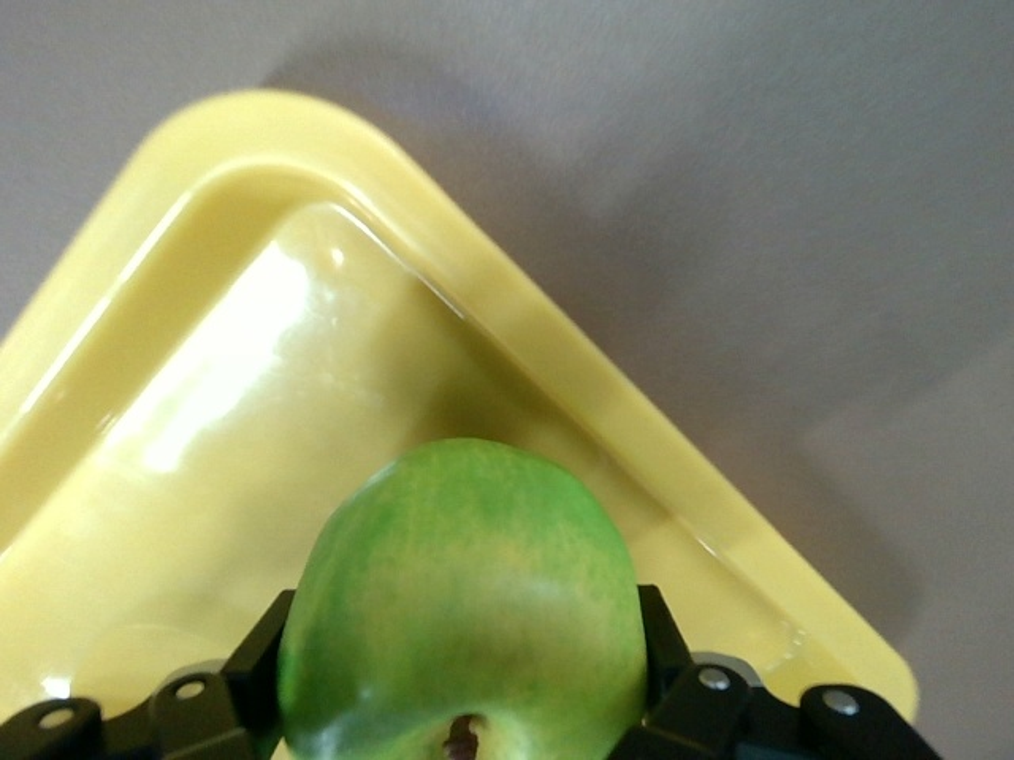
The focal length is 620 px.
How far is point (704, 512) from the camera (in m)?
0.149
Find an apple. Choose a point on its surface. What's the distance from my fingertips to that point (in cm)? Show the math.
Where the fingertips would meet: at (470, 605), depth ≈ 16.4 cm
Apple: at (463, 626), depth ≈ 10.3 cm
Ahead = object depth - fingertip depth = 10.3 - 16.4 = -6.1 cm
Right of the fingertips ≈ 0.3 cm
Down from the fingertips ≈ -1.9 cm
Straight-line distance = sqrt(ahead^2 + right^2 + down^2) = sqrt((-6.1)^2 + 0.3^2 + (-1.9)^2) = 6.4 cm
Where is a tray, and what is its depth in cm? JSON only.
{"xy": [273, 312], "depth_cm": 15.7}
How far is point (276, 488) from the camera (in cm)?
18.3
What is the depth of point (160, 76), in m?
0.140
